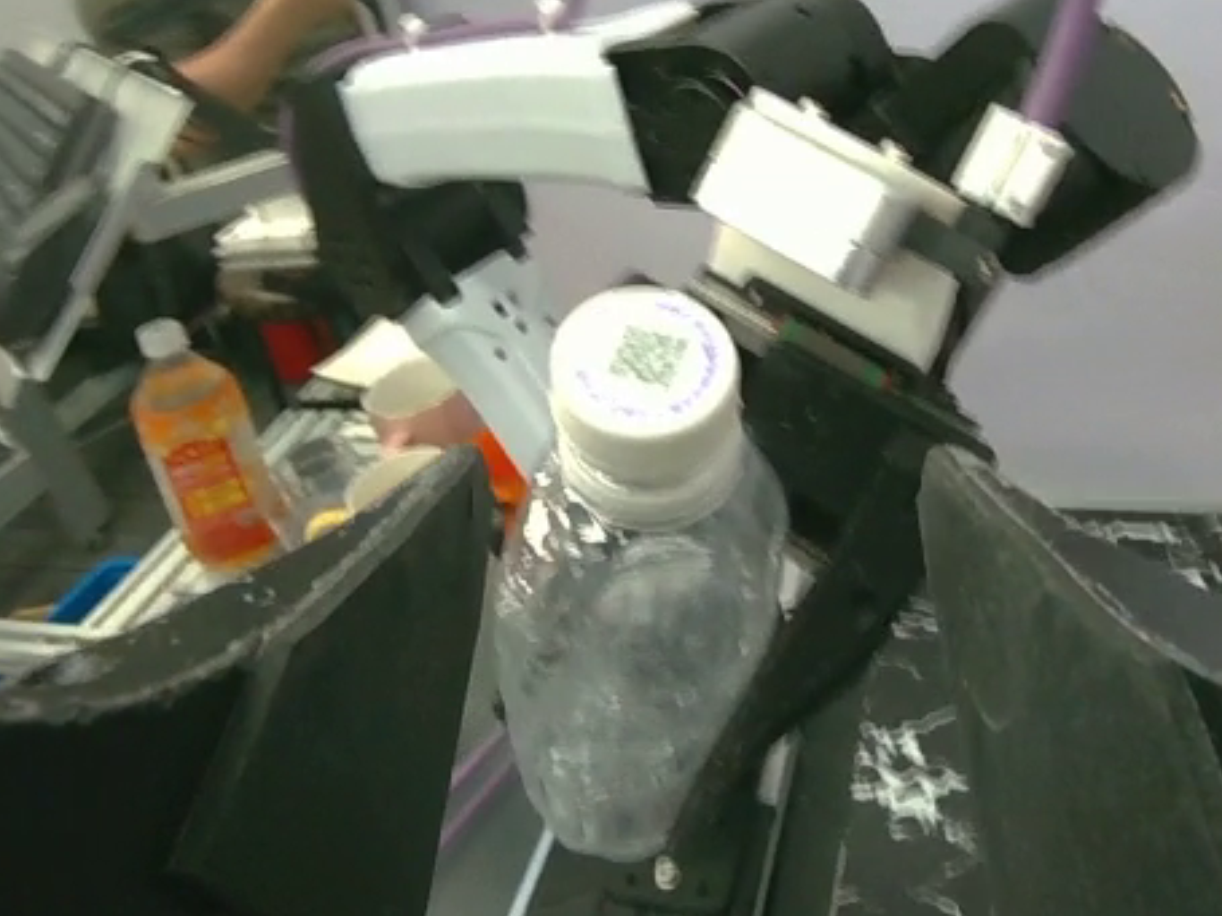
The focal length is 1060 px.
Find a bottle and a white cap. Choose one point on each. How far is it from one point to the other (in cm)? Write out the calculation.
Bottle: pixel (640, 562), depth ~ 18.8 cm
White cap: pixel (640, 361), depth ~ 16.5 cm
Difference across the image ~ 3.7 cm
Depth difference = 18.8 - 16.5 = 2.3 cm
Distance = sqrt(difference across the image**2 + depth difference**2) = sqrt(3.7**2 + 2.3**2) = 4.4 cm
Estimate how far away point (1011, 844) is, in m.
0.103
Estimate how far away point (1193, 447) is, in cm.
78.5
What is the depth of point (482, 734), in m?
0.677
